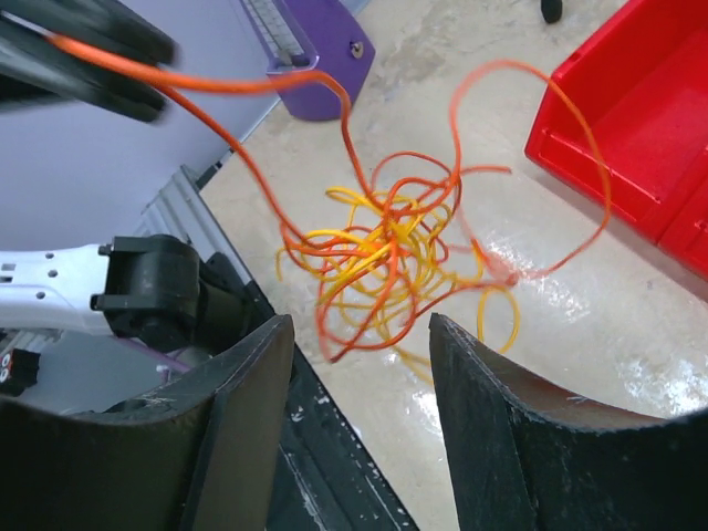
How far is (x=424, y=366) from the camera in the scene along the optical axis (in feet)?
1.168

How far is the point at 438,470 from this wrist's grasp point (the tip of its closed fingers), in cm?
22.3

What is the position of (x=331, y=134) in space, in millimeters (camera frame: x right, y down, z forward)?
(-37, -162, 513)

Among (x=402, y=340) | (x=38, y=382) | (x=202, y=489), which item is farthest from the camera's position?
(x=38, y=382)

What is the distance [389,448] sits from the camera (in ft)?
1.135

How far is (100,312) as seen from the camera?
33.3 centimetres

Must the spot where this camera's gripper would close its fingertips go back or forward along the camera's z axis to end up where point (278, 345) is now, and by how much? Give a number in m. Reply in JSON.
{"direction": "back", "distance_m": 0.026}

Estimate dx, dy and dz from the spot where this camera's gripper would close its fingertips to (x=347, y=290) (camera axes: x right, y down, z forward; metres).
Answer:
(-0.013, 0.000, 0.271)

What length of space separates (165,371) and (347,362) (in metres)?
0.237

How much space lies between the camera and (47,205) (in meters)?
0.563

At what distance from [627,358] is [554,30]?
0.313m

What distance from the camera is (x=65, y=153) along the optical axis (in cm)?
54.0

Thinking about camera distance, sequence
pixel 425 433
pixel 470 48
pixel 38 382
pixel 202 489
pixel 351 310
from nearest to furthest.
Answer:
1. pixel 202 489
2. pixel 425 433
3. pixel 351 310
4. pixel 470 48
5. pixel 38 382

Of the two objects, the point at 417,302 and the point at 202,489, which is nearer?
the point at 202,489

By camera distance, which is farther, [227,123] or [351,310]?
[227,123]

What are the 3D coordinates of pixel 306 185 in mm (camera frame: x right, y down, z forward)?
(-64, -100, 501)

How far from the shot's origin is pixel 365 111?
497mm

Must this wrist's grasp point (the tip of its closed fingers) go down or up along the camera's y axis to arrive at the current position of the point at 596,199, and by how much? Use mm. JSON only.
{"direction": "up", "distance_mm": 70}

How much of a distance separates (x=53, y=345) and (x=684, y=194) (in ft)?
2.525

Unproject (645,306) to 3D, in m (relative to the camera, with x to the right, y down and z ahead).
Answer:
(0.193, 0.024, 0.294)

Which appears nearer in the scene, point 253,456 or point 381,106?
point 253,456

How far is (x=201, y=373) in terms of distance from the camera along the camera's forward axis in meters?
0.092

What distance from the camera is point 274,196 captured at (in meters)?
0.521

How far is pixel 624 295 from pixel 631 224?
0.168ft

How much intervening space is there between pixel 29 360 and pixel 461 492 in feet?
2.411

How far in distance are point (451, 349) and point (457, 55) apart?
1.429ft

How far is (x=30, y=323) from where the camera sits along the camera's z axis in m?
0.344
